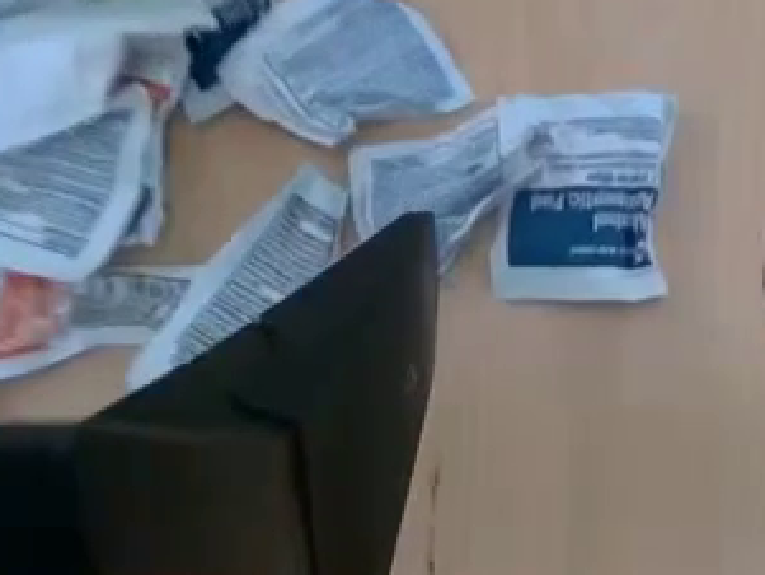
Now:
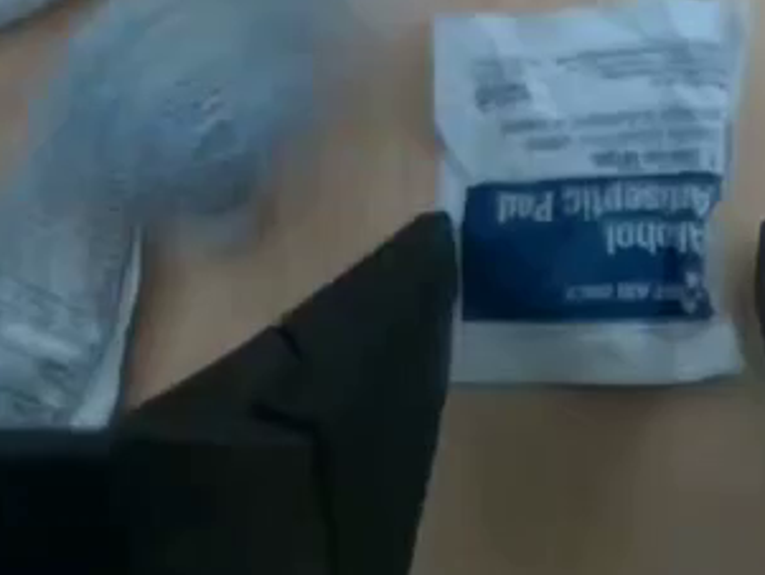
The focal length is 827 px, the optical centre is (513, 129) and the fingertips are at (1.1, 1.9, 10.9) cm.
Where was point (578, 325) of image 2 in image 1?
[574, 268]
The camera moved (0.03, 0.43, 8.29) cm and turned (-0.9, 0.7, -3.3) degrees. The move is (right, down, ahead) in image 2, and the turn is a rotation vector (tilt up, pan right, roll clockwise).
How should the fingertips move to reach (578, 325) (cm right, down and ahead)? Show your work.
In image 1: (574, 268)
Lens distortion: small
Without the rotation = (574, 268) rotated by (0.9, -0.7, 3.3) degrees = (556, 258)
Parallax in y = 258 - 325 = -67 px
Pixels from centre = 258 - 129 = 129 px
Depth = (focal length × move down - pixels from centre × move ahead) / parallax = (827 × 0.43 - 129 × 8.29) / (-67) = (355.61 - 1069.41) / (-67) = -713.8 / (-67) = 10.7 cm
Right of the camera = (x - centre x) × depth / focal length = (578 - 513) × 10.7 / 827 = 0.8 cm
Down from the camera = (y - centre y) × depth / focal length = (325 - 129) × 10.7 / 827 = 2.5 cm
Offset = (right, down, depth) - fingertips = (0.8, 2.5, 10.7) - (1.1, 1.9, 10.9) = (-0.3, 0.6, -0.2) cm
Between the fingers? yes
